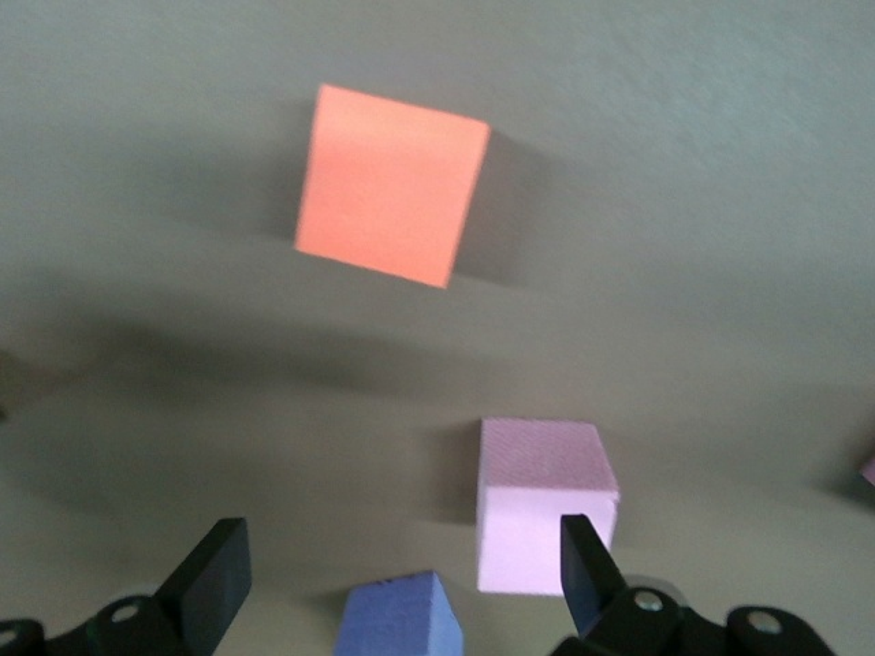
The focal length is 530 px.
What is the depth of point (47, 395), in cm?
30.0
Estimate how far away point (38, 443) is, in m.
0.313
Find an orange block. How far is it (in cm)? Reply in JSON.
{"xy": [390, 183], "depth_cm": 19.1}
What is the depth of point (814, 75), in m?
0.221
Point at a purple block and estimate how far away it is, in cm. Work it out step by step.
Position in the image: (527, 533)
Endpoints: (543, 593), (552, 421)
Apparent span = √((552 - 543)² + (593 - 421)²) = 172 px
Real span ≈ 8.3 cm
Depth = focal length · real span / apparent span = 530 · 8.3 / 172 = 25.6 cm
